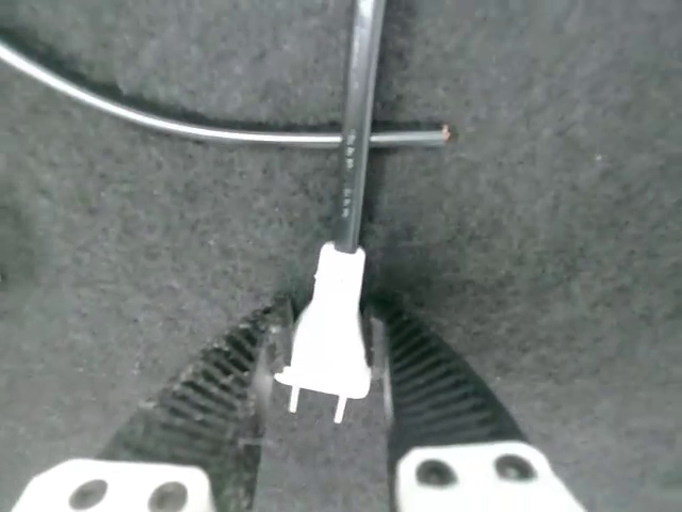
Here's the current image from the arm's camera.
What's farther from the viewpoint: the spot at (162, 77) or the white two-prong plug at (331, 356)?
white two-prong plug at (331, 356)
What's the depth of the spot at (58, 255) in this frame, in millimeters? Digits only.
113
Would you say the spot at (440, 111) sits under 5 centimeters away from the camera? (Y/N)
N.
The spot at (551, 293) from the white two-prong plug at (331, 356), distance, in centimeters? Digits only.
5
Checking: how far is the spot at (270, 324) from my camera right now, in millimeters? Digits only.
108
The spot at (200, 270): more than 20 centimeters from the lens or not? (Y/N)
N.
